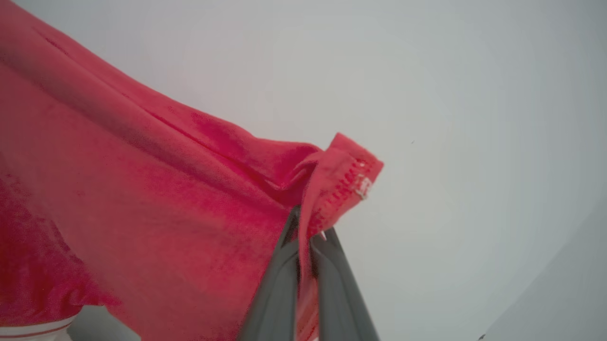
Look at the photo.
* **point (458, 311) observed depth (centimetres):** 32
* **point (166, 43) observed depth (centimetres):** 31
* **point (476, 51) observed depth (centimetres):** 33
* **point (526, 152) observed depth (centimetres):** 36
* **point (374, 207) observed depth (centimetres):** 29
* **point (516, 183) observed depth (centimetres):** 36
